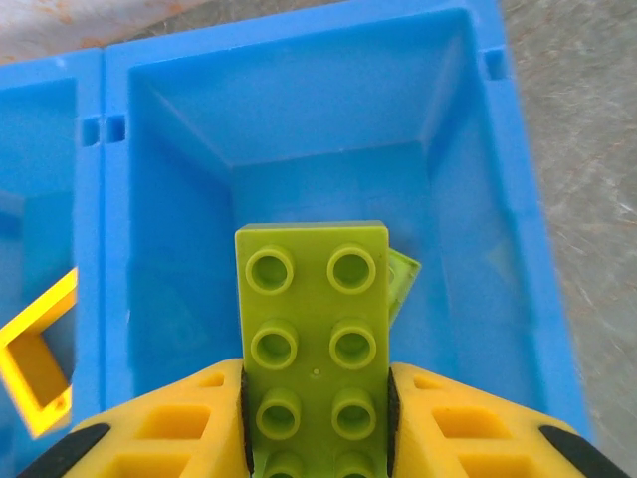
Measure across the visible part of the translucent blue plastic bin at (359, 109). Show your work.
Real size: about 16.3 cm
Edge pixels: (76, 212), (541, 218)
Apparent size = sqrt((541 - 76)^2 + (218 - 212)^2) = 465 px
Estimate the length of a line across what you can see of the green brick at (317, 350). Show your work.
Real size: about 3.0 cm
Edge pixels: (243, 350), (387, 350)
Apparent size = 387 - 243 = 144 px
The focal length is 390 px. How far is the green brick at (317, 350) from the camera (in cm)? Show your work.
Distance from the camera = focal length * real size / apparent size = 390 * 3.0 / 144 = 8.1 cm
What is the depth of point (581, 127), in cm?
23.9
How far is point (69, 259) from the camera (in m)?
0.260
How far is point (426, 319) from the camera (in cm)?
22.5
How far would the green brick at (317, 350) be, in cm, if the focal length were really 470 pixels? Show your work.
Distance from the camera = focal length * real size / apparent size = 470 * 3.0 / 144 = 9.8 cm
